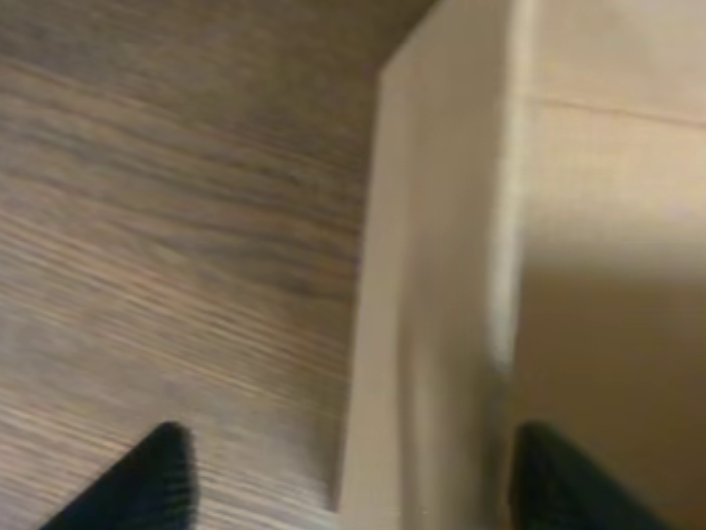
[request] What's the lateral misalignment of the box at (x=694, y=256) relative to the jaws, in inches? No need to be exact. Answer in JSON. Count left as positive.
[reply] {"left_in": -4}
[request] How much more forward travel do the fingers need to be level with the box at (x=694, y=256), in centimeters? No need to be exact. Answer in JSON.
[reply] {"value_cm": 11}
